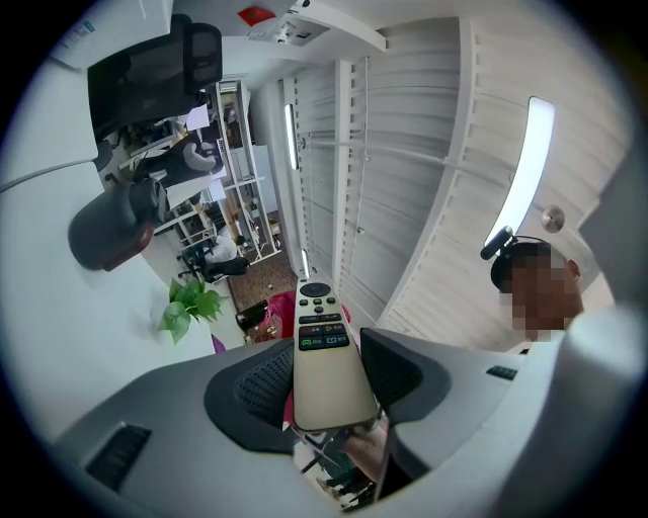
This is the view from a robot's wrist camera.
### Which of the two, the surface at (350, 140) or the surface at (318, 189), is further from the camera?
The surface at (318, 189).

### Find the depth of the surface at (395, 246).
2.19 m.

### closer to camera: the surface at (331, 184) or the surface at (201, 196)?
The surface at (201, 196).

### Estimate depth: the surface at (462, 278).
1.44 m.

